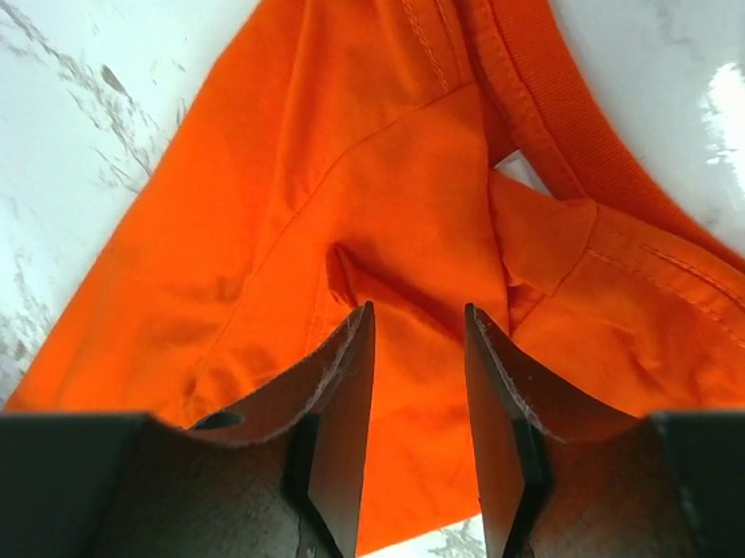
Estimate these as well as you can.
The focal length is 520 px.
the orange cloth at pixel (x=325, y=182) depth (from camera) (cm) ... 18.8
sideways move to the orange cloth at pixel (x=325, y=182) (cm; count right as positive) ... -3.4
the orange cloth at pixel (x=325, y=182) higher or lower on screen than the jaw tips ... higher
